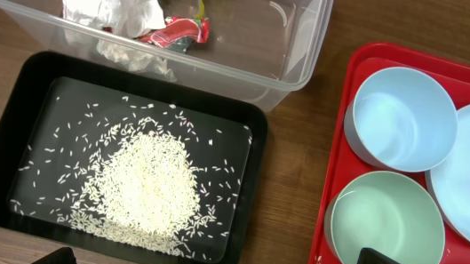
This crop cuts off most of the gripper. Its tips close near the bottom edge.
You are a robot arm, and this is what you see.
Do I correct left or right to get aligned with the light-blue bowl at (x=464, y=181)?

Right.

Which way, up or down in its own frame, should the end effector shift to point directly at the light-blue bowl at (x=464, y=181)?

Down.

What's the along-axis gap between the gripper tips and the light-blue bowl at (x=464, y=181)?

9.2 inches.

